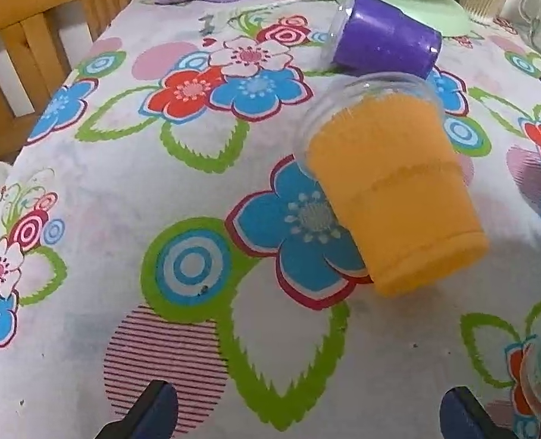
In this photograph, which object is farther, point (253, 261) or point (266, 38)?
point (266, 38)

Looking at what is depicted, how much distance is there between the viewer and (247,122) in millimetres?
235

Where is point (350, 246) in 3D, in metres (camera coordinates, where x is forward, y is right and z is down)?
(0.178, 0.040, 0.013)

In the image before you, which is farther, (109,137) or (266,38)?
(266,38)

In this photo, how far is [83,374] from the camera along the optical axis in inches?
5.50

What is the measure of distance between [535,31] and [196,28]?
43.8 cm

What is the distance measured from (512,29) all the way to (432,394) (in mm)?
549

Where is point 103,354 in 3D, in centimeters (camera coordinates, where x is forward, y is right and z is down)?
(14.6, -7.7, 5.8)

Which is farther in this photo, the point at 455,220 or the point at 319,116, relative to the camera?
the point at 319,116

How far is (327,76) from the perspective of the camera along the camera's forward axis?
27.1cm

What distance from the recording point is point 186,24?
13.47 inches

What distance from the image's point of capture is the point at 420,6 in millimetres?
352

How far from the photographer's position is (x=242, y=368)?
143 millimetres

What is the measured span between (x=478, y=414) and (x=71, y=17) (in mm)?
656

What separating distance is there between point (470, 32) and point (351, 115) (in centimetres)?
36.8

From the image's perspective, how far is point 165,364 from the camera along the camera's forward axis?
144mm

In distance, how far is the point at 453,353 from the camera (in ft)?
0.469

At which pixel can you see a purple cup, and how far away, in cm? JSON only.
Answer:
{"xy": [387, 38], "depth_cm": 23.2}

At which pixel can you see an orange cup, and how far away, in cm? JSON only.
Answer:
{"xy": [396, 204], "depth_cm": 13.2}
